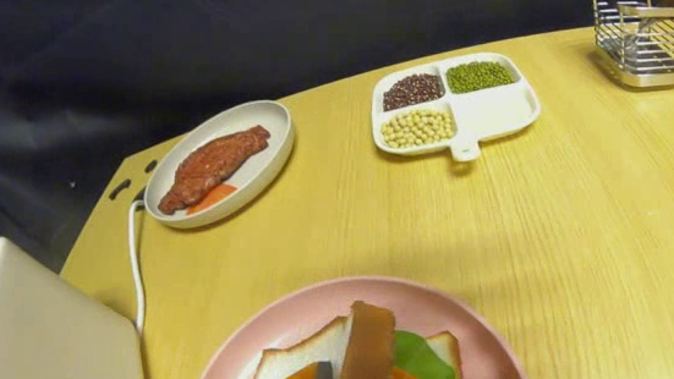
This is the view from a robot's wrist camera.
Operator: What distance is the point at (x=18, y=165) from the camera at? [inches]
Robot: 26.9
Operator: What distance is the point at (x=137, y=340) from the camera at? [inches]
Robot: 11.0
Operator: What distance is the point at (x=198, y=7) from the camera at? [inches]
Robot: 19.0
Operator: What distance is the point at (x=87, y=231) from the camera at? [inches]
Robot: 20.2
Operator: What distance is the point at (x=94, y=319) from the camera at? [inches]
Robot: 9.6
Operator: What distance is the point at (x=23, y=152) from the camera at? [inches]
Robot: 26.7
